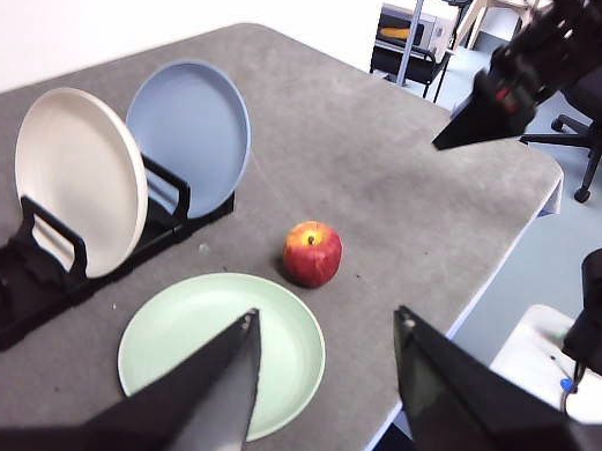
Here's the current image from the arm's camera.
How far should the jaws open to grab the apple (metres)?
0.069 m
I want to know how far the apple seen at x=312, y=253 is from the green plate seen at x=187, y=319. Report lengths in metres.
0.154 m
